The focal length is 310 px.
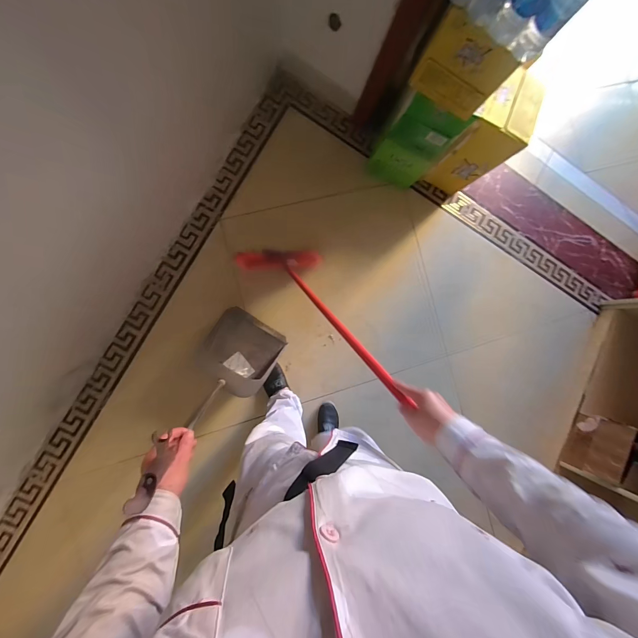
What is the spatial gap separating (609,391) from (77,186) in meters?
2.300

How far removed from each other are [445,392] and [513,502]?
42.35 inches

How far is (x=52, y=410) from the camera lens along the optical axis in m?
1.061

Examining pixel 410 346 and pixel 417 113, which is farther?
pixel 410 346

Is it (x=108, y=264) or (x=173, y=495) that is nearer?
(x=173, y=495)

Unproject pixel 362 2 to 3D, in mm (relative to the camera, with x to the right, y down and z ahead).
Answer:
(150, -1097, 1066)

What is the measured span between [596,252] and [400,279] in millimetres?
1025

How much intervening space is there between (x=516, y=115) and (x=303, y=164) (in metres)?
0.807

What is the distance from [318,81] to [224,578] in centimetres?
157.6

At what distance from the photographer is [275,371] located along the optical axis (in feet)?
3.986

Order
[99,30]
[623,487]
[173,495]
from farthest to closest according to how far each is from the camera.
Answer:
[623,487], [99,30], [173,495]

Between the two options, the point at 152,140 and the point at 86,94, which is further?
the point at 152,140

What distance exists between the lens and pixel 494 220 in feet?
4.606

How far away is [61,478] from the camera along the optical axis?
1139mm

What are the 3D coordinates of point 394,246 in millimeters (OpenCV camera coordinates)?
(347, -335, 1418)

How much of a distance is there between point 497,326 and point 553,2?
3.805 feet

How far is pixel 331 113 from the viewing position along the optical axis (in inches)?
51.83

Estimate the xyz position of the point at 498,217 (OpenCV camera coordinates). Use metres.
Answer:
(0.825, -0.466, 1.412)

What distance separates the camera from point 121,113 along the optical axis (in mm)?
1076

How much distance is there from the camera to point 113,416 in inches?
46.24

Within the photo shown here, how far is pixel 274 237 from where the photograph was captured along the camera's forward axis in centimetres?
144.2

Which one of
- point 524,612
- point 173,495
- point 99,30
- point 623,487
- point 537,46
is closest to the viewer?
point 524,612

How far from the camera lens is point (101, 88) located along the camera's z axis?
101.6 centimetres
